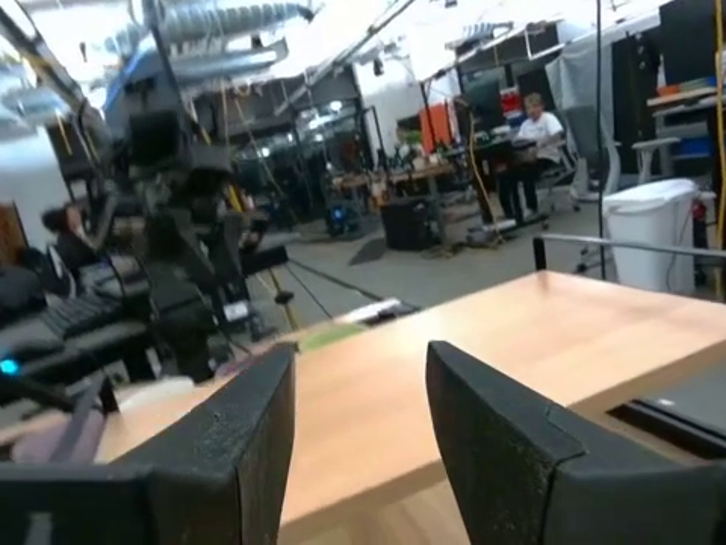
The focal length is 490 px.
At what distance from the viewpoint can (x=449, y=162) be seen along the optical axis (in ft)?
13.643

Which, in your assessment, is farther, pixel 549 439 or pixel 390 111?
pixel 390 111

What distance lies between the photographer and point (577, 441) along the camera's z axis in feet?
0.213

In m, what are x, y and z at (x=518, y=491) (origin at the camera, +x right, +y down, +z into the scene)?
(0.021, 0.030, 0.070)

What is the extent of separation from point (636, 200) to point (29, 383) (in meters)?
2.492

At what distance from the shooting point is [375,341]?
0.403m

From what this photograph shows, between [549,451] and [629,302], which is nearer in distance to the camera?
[549,451]

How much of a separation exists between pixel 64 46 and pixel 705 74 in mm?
4152

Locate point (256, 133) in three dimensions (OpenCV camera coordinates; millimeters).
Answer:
(-1016, -1309, 4576)

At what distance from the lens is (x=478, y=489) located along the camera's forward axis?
82mm

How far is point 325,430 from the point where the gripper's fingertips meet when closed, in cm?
19.5

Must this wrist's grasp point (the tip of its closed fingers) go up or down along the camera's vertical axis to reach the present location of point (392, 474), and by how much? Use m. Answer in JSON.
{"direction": "down", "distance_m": 0.079}

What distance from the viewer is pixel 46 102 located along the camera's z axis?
3.626 metres

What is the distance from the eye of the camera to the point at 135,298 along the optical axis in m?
0.980

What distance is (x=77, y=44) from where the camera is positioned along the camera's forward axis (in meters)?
3.506

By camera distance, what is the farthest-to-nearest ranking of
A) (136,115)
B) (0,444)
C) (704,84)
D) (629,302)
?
(704,84), (0,444), (136,115), (629,302)

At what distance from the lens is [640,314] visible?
1.153ft

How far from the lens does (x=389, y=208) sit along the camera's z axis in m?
4.315

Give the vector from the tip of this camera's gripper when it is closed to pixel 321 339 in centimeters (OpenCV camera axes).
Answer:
(-7.0, 9.0, 68.4)

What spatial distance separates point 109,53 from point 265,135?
1.470 m

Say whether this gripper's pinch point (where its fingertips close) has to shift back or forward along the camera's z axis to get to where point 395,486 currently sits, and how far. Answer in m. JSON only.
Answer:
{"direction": "forward", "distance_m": 0.126}

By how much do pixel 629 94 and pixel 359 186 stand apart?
2.318 meters

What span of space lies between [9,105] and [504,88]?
404.0 centimetres

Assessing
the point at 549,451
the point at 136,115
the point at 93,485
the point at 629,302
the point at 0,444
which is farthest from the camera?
the point at 0,444

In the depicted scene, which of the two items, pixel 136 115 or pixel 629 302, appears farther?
pixel 136 115

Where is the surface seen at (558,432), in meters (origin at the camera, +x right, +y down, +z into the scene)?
(0.026, 0.021, 0.068)

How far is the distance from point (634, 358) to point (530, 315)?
0.103 meters
